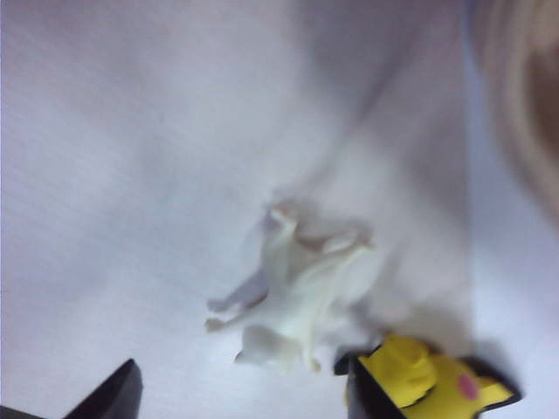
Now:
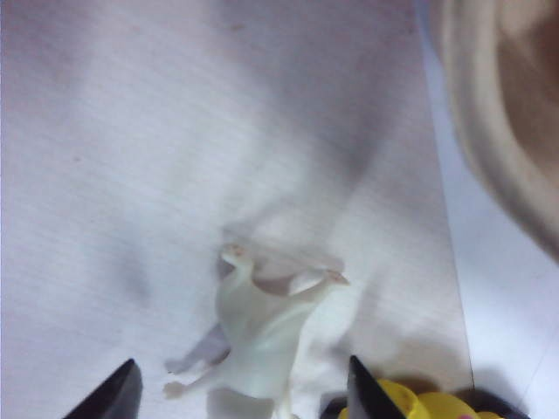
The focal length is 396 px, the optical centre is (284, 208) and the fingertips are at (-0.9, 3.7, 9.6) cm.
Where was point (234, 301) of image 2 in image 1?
[276, 252]
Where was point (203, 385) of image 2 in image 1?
[240, 322]
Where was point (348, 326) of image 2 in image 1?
[369, 287]
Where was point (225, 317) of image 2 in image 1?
[267, 265]
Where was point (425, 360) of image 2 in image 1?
[434, 326]
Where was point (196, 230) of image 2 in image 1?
[249, 188]
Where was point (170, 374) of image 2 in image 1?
[212, 311]
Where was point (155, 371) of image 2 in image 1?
[199, 307]
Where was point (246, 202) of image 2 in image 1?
[296, 169]
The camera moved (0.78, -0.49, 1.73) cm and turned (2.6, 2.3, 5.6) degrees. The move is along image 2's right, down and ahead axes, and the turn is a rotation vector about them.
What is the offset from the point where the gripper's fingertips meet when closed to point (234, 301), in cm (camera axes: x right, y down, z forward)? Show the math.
Match in image 1: (276, 252)
Lens distortion: small
Corrected for the turn = (276, 252) rotated by (-2.6, -2.3, -5.6) degrees = (265, 272)
Disparity in x = 265 - 234 = 31 px
Pixels from centre = 265 - 284 = -19 px
Depth = (focal length · move right - pixels from centre · move ahead) / disparity = (396 · 0.78 - (-19) · 1.73) / 31 = (308.88 - (-32.87)) / 31 = 341.75 / 31 = 11.0 cm
Right of the camera = (x - centre x) · depth / focal length = (234 - 284) · 11.0 / 396 = -1.4 cm
Down from the camera = (y - centre y) · depth / focal length = (301 - 208) · 11.0 / 396 = 2.6 cm
Offset = (right, down, depth) - fingertips = (-1.4, 2.6, 11.0) - (-0.9, 3.7, 9.6) = (-0.5, -1.1, 1.4) cm
Between the fingers? no
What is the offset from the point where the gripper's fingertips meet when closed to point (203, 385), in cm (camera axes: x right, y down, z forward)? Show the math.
Match in image 1: (240, 322)
Lens distortion: small
Corrected for the turn = (240, 322) rotated by (-2.6, -2.3, -5.6) degrees = (236, 347)
Disparity in y = 347 - 385 = -38 px
Pixels from centre = 347 - 208 = 139 px
Depth = (focal length · move down - pixels from centre · move ahead) / disparity = (396 · (-0.49) - 139 · 1.73) / (-38) = (-194.04 - 240.47) / (-38) = -434.51 / (-38) = 11.4 cm
Right of the camera = (x - centre x) · depth / focal length = (203 - 284) · 11.4 / 396 = -2.3 cm
Down from the camera = (y - centre y) · depth / focal length = (385 - 208) · 11.4 / 396 = 5.1 cm
Offset = (right, down, depth) - fingertips = (-2.3, 5.1, 11.4) - (-0.9, 3.7, 9.6) = (-1.4, 1.4, 1.8) cm
Between the fingers? no
